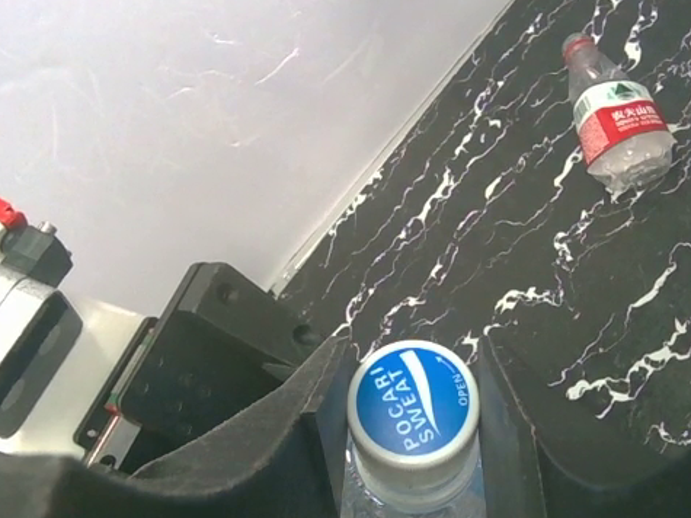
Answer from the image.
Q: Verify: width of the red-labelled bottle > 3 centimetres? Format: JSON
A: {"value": true}
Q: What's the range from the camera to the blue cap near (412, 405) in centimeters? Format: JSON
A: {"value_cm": 13.5}
